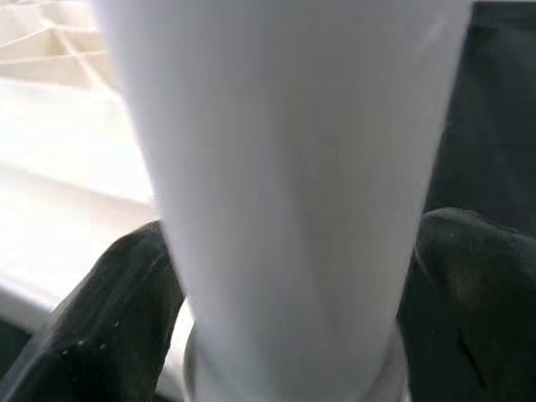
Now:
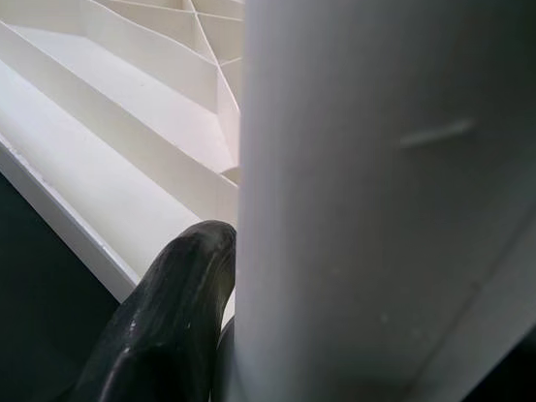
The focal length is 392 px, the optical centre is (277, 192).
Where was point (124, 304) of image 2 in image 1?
on the gripper
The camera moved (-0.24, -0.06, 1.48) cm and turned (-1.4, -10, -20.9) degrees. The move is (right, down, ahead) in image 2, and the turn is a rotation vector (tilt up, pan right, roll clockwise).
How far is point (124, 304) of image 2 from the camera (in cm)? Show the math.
Match in image 1: it moves with the camera, so can't triangulate
Depth by eye ≈ 6.4 cm
